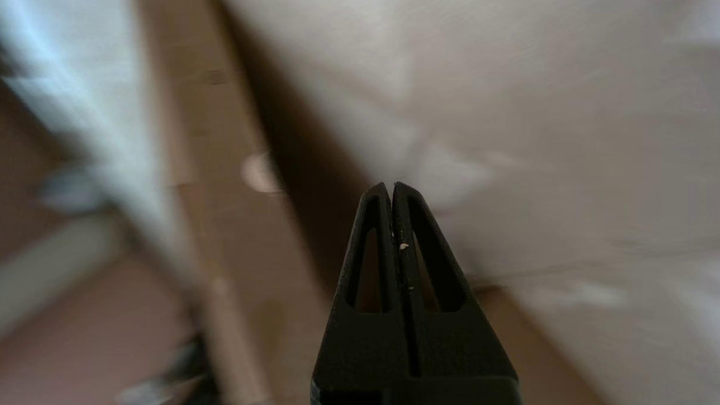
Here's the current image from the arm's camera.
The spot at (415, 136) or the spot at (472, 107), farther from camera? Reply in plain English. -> The spot at (415, 136), it's more distant.
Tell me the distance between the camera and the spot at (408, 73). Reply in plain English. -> It's 22.4 cm away.
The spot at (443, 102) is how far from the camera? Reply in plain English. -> Looks like 22.2 cm.
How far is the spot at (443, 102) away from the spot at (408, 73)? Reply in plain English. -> Close to 2.7 cm.
